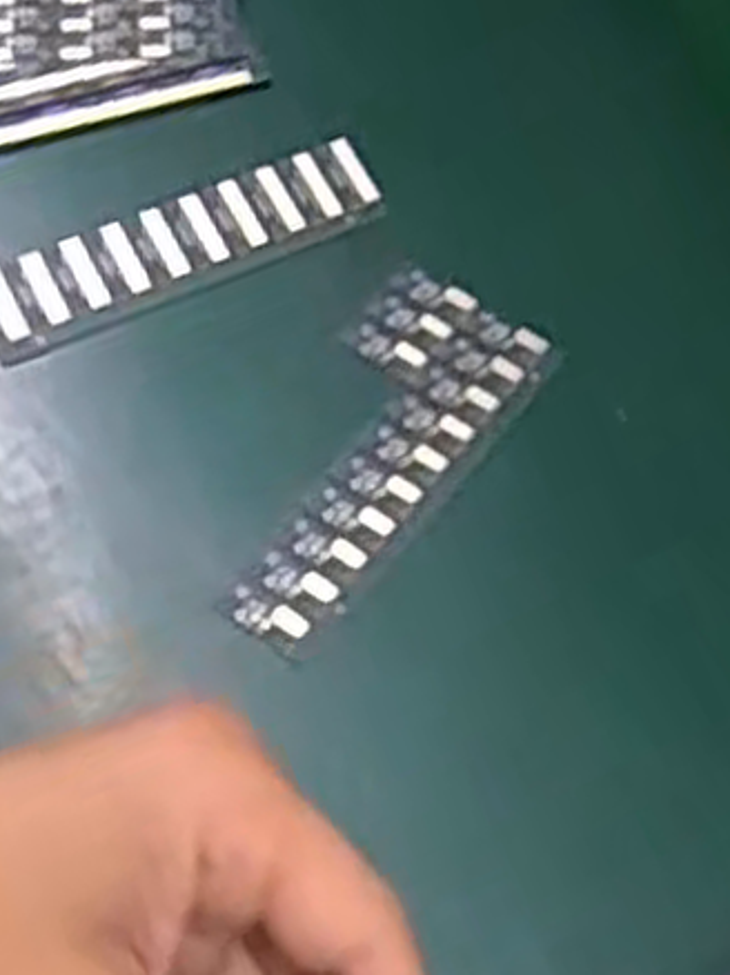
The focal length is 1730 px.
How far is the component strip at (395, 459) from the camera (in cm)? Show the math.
Opposite edges: (483, 303), (239, 630)
Physical size ~ 9.0 cm
Apparent size = sqrt((483 - 239)**2 + (630 - 303)**2) = 408 px
Depth = focal length * physical size / apparent size = 1730 * 9.0 / 408 = 38.2 cm
